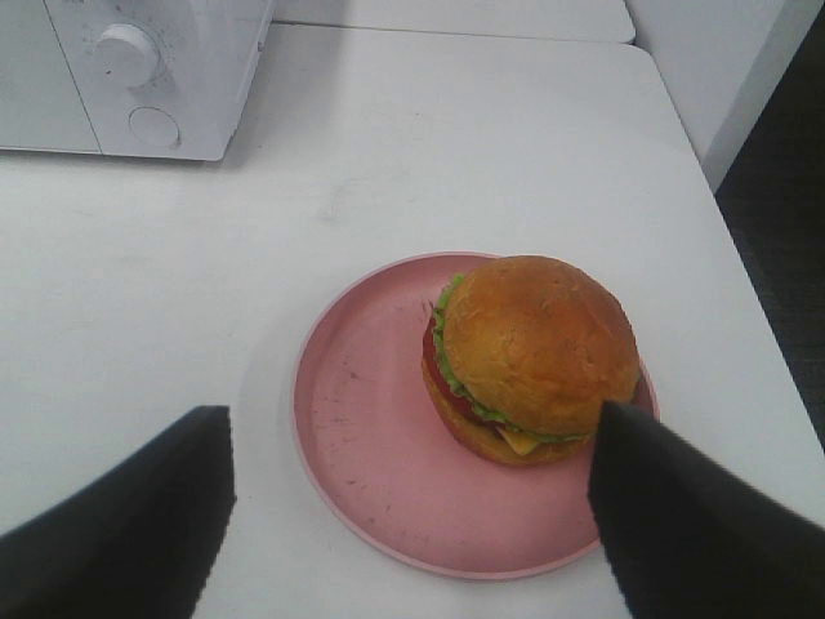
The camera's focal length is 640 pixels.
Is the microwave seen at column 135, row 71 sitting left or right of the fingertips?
left
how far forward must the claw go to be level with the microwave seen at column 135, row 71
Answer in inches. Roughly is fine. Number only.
14
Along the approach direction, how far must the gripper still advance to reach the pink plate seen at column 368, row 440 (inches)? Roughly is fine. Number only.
9
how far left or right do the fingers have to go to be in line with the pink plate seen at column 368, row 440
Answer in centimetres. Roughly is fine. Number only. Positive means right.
-2
